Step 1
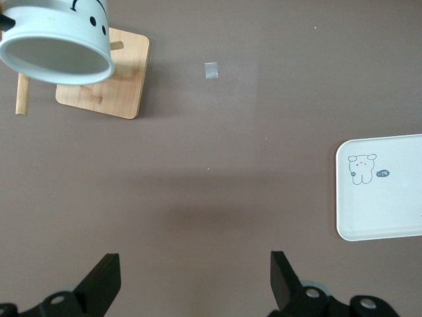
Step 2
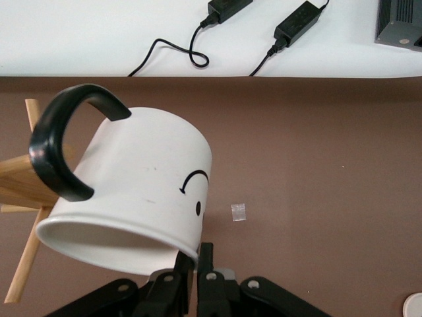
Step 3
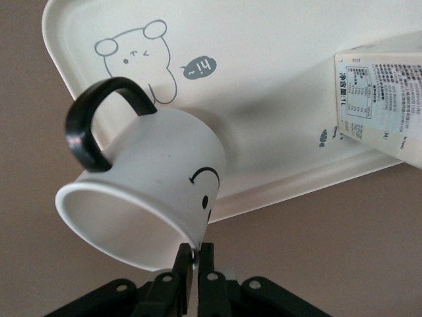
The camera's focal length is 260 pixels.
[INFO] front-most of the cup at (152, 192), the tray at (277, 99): the cup
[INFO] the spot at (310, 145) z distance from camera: 0.244 m
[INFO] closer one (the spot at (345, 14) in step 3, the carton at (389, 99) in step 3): the carton at (389, 99) in step 3
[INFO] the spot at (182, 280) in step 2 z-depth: 0.123 m
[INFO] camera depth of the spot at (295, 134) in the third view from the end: 0.522 m
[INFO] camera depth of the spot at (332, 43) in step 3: 0.211 m
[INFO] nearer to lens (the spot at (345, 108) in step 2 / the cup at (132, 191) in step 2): the cup at (132, 191) in step 2
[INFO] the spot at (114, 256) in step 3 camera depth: 0.170 m
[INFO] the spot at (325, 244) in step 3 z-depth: 0.291 m
